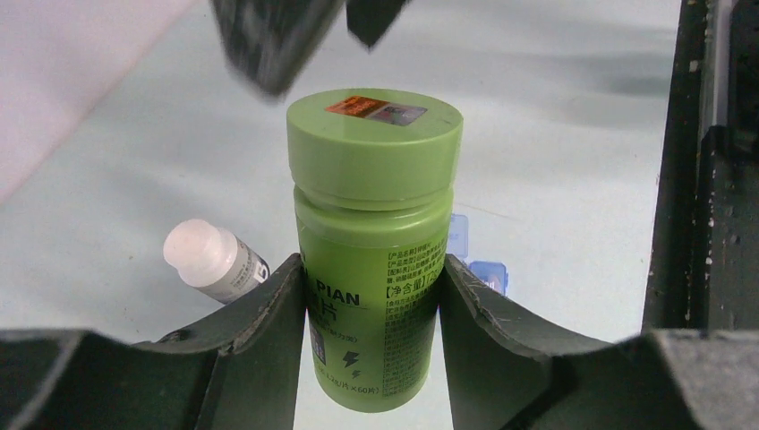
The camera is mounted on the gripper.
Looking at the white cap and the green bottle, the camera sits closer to the green bottle.
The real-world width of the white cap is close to five centimetres.
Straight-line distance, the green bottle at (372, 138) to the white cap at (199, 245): twenty-three centimetres.
